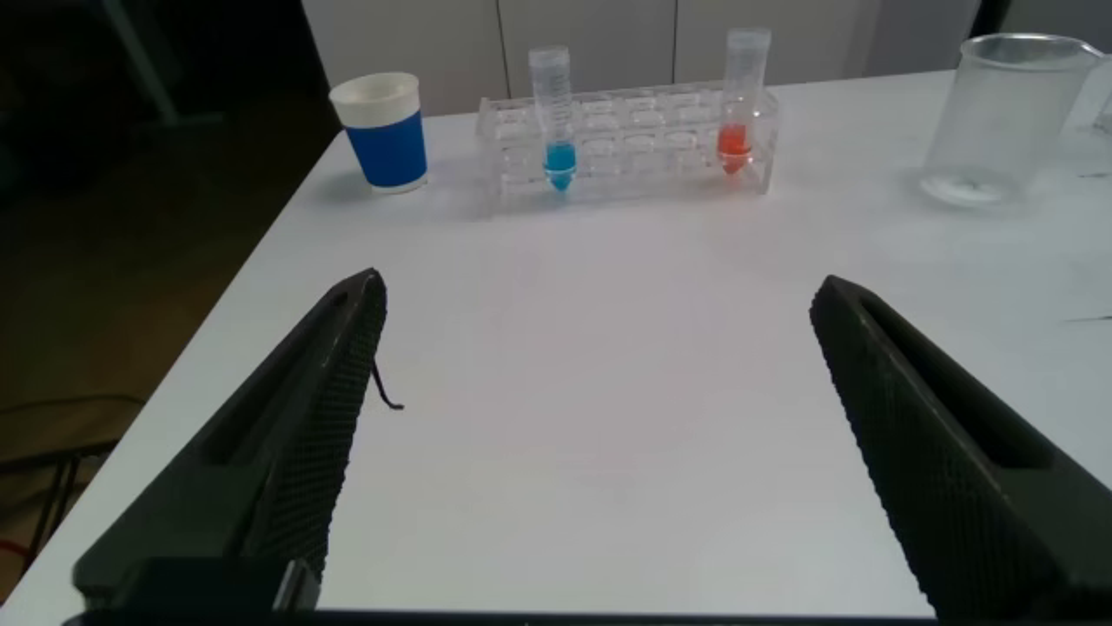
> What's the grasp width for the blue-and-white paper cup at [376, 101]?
6.2 centimeters
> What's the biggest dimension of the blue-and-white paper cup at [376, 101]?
10.5 centimeters
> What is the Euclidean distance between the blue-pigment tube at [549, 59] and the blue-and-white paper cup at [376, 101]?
14.9 centimeters
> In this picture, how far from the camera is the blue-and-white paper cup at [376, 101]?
46.6 centimeters
